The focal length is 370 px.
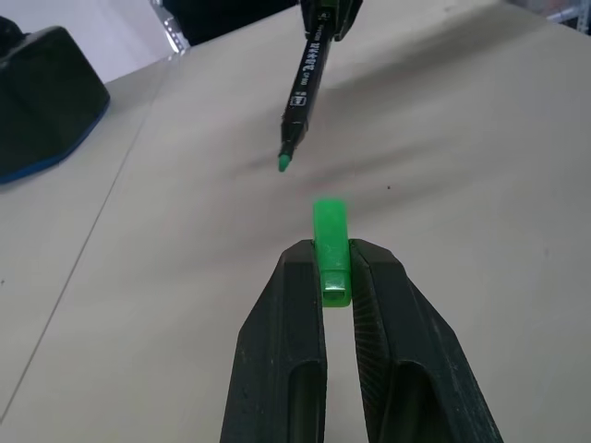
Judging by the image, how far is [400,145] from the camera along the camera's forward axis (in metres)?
0.229

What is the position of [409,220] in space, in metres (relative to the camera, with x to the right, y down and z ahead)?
(0.058, -0.001, 0.186)

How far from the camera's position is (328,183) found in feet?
0.743

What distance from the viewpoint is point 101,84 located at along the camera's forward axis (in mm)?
528

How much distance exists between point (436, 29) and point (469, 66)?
92 millimetres

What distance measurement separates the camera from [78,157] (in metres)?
0.419

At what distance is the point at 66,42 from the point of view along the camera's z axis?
476 millimetres

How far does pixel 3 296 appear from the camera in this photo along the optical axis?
0.874 ft

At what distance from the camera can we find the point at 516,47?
0.866ft

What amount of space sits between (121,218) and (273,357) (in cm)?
26.5

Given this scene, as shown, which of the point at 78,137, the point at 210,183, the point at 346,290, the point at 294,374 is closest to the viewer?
the point at 294,374

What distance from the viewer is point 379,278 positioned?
75mm

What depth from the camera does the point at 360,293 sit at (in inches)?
3.16

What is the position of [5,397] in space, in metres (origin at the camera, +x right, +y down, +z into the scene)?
(-0.159, 0.096, 0.196)

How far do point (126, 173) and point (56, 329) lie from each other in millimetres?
165

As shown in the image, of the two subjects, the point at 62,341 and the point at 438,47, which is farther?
the point at 438,47

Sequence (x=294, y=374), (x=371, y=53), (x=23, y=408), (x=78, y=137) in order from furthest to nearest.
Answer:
1. (x=78, y=137)
2. (x=371, y=53)
3. (x=23, y=408)
4. (x=294, y=374)

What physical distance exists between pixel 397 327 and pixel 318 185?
16.9 centimetres

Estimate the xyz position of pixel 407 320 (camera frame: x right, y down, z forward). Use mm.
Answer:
(20, 18, 66)

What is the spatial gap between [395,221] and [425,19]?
27.3 centimetres

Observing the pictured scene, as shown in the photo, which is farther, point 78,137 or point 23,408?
point 78,137

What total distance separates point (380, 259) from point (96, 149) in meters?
0.428

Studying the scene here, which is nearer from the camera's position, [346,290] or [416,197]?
[346,290]
